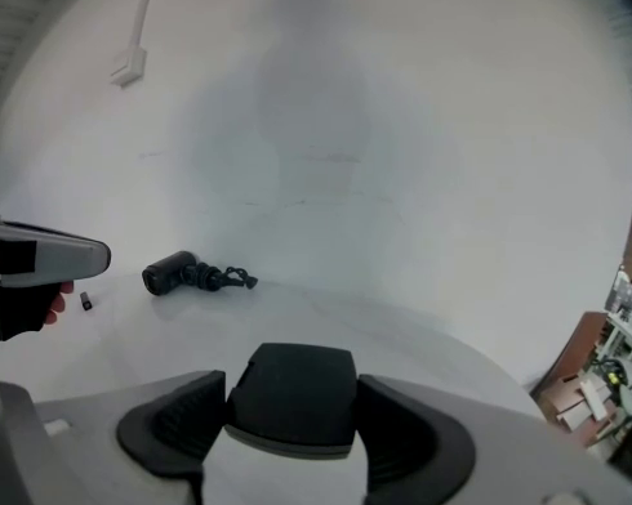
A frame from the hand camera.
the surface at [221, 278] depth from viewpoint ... 36.5 cm
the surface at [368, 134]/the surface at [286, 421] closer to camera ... The surface at [286, 421]
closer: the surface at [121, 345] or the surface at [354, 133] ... The surface at [121, 345]
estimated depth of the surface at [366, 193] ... 37.3 cm
